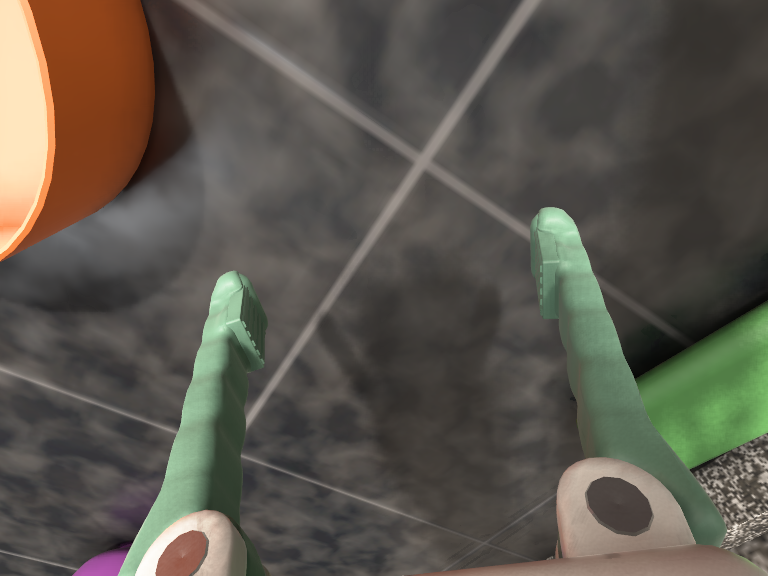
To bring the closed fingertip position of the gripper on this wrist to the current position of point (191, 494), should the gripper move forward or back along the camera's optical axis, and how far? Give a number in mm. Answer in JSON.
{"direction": "back", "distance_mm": 93}

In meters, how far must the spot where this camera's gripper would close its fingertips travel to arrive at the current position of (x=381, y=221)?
0.112

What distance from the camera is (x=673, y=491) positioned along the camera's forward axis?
2.55 inches

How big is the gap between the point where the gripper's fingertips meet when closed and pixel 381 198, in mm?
110

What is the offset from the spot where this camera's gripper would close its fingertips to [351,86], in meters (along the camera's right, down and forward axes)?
(-0.023, -0.116, 0.059)

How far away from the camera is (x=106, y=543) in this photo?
505mm

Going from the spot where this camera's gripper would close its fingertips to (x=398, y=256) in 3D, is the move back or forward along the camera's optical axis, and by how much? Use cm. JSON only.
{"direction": "forward", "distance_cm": 11.8}

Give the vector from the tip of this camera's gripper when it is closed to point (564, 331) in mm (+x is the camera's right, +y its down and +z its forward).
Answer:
(54, 22, -56)

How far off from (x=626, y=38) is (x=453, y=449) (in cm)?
37.8

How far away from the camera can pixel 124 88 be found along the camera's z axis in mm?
207

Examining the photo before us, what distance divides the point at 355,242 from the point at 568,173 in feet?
0.517

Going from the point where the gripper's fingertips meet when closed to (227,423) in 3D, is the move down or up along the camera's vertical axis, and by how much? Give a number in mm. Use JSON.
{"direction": "down", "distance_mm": 47}

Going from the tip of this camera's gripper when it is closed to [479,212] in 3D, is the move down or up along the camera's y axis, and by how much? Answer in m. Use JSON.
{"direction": "up", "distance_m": 0.047}

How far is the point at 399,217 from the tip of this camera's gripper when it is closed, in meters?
0.112

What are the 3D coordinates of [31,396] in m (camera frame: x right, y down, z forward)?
(-0.339, 0.105, 0.368)

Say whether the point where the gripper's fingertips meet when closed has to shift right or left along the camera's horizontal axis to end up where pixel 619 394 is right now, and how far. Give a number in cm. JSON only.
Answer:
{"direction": "right", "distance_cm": 4.8}

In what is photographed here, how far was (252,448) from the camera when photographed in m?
0.409

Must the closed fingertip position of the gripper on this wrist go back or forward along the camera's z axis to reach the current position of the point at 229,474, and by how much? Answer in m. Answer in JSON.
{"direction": "back", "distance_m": 0.077}

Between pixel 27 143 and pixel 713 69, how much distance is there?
0.434 meters

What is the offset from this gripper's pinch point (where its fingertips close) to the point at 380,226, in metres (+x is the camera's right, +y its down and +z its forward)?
(-0.005, -0.038, 0.106)
